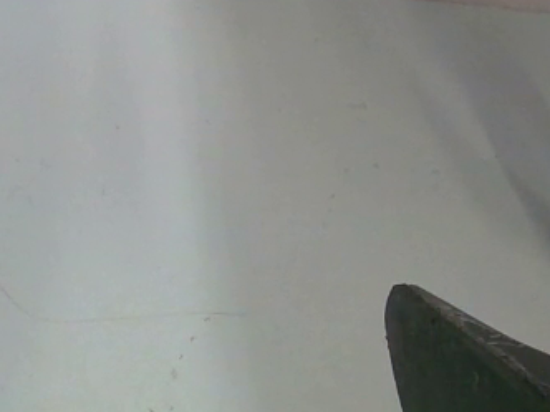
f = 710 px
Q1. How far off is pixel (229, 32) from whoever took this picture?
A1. Roughly 67.2 cm.

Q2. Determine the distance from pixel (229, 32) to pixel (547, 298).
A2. Roughly 35.7 cm.

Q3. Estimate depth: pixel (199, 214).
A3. Roughly 52.8 cm.

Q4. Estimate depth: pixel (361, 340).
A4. Roughly 49.6 cm.

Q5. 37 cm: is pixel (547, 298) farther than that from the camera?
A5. Yep.

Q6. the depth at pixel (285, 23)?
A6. Roughly 70.3 cm.

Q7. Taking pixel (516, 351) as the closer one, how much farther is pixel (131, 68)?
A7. Roughly 50.0 cm.

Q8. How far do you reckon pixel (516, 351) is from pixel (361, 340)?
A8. Roughly 39.4 cm.

